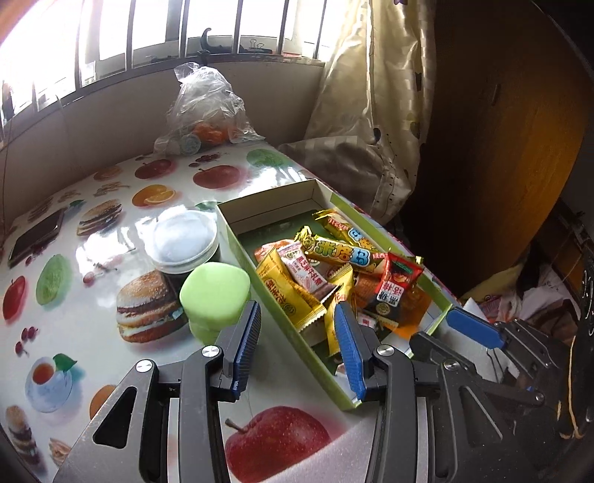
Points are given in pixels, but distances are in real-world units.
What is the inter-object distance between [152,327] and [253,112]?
611 millimetres

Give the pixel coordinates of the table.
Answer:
(92, 297)

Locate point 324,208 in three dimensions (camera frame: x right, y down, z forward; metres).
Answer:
(0.042, -0.058, 0.320)

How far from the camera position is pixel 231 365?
0.235 feet

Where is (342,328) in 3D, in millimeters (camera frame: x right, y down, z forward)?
(22, 37, 100)

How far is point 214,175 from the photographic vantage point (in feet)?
1.20

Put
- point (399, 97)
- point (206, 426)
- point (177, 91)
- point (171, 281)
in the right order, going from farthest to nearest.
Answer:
point (399, 97)
point (177, 91)
point (171, 281)
point (206, 426)

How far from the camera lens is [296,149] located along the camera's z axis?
2.098ft

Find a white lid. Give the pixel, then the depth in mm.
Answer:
[185, 242], 177 mm

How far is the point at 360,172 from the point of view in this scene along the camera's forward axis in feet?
1.98

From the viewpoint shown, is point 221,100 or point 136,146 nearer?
point 221,100

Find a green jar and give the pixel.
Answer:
(213, 293)

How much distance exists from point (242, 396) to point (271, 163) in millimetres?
379

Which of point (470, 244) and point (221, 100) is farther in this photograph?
point (470, 244)

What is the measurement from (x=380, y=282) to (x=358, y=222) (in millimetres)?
98

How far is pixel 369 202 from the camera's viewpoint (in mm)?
609

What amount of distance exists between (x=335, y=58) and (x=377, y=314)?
2.382ft

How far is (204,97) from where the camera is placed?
0.34 meters

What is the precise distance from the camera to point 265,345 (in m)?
0.18

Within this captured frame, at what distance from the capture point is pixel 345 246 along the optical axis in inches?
8.66
